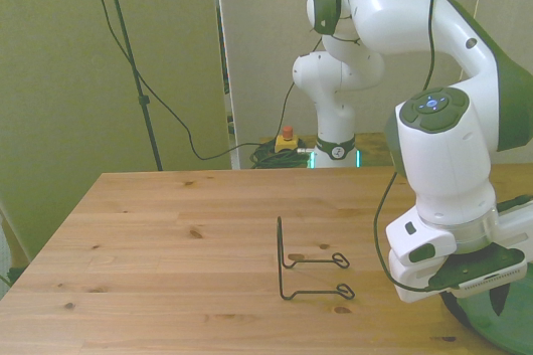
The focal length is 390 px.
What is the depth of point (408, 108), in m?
0.411
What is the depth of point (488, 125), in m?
0.450
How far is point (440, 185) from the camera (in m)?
0.407
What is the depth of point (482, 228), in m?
0.433
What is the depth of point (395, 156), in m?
0.473
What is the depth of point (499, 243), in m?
0.480
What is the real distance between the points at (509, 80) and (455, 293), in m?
0.274
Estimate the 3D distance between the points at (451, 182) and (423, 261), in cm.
11.9
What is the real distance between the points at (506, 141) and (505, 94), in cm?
5.5
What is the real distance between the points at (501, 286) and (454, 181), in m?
0.218
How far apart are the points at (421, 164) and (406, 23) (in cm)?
26.9
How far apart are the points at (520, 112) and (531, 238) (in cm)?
15.5
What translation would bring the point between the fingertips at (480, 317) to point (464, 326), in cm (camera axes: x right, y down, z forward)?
-2.7, 1.1, -0.8
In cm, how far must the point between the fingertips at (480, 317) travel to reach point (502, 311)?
3.3
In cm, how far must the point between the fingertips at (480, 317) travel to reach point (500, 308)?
3.5
